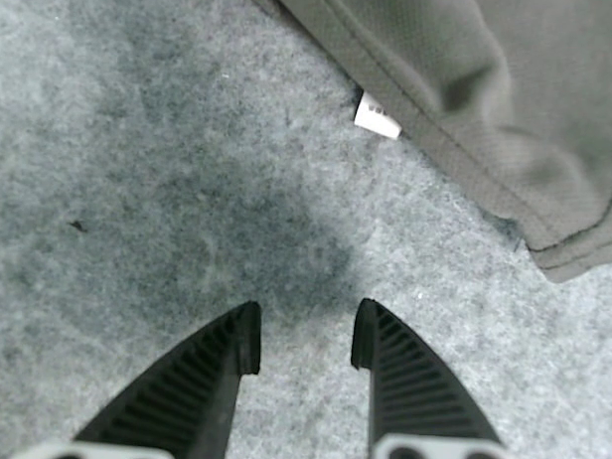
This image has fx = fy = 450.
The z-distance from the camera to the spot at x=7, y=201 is 12.9cm.
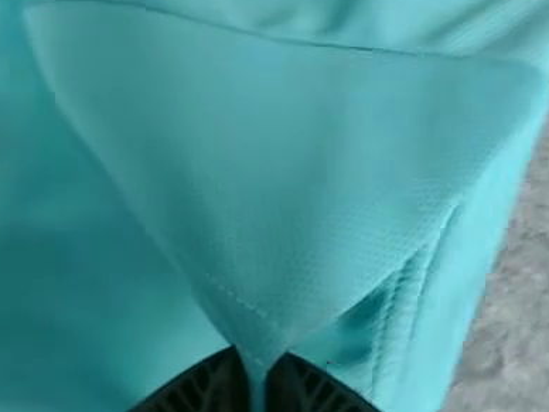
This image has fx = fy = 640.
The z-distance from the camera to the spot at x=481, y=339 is 18.0cm.
